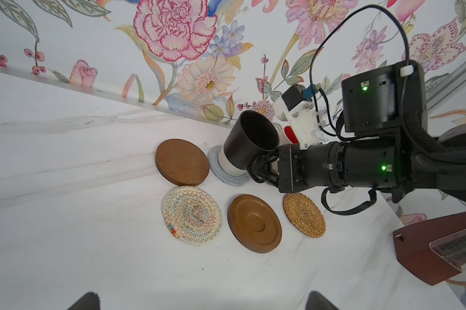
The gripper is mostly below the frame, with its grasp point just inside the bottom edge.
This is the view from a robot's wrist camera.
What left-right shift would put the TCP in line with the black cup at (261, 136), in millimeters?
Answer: Probably 117 millimeters right.
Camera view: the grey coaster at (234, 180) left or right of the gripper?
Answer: Confirmed: right.
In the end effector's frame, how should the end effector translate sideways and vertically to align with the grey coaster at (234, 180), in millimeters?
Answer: Shift 65 millimeters right and 105 millimeters down.
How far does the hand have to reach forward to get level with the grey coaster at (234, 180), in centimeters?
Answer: About 34 centimeters.
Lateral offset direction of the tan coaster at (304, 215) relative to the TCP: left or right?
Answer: Pretty sure it's right.
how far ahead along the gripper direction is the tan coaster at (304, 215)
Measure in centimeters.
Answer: The tan coaster at (304, 215) is 32 centimeters ahead.
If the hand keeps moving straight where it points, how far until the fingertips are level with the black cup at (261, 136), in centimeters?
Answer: 36 centimeters forward.
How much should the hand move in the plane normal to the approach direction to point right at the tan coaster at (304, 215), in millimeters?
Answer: It's 220 millimeters right and 177 millimeters down.
